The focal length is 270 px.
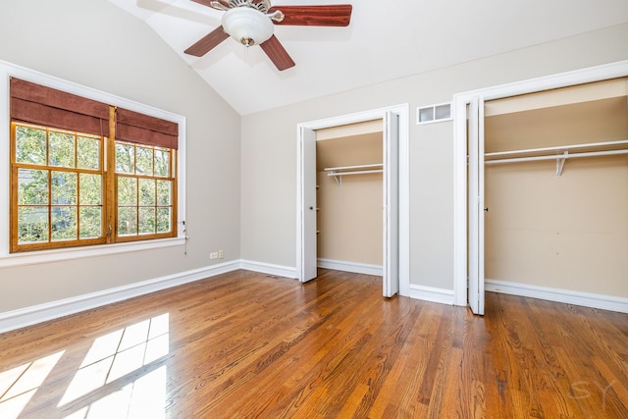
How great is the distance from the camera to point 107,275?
2.97 m

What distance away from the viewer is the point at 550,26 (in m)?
2.42

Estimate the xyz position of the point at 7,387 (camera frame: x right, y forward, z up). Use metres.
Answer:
(-1.80, 1.59, -1.04)

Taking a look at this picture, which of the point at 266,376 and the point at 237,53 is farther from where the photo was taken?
the point at 237,53

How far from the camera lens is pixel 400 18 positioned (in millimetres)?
2635

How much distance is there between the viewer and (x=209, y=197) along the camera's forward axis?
161 inches

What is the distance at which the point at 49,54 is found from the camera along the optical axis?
101 inches

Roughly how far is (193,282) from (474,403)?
3.45 meters

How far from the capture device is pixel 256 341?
7.02 feet

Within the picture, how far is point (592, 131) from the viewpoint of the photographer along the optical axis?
2.77 meters

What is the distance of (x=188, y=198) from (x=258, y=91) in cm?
185

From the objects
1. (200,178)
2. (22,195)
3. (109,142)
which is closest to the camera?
(22,195)

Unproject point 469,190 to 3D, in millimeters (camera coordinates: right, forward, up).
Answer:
(1632, 2852, 196)

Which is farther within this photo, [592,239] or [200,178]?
[200,178]

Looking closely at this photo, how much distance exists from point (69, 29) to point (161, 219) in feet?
7.03

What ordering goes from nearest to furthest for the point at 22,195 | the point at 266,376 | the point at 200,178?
the point at 266,376 < the point at 22,195 < the point at 200,178

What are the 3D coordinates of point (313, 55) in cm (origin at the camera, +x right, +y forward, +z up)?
(-1, 325, 184)

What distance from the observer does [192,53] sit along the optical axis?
2.55 meters

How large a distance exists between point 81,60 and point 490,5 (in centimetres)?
394

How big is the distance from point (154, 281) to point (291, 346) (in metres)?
2.25

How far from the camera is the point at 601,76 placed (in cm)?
237

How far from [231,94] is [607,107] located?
442cm

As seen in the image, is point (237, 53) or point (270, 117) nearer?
point (237, 53)
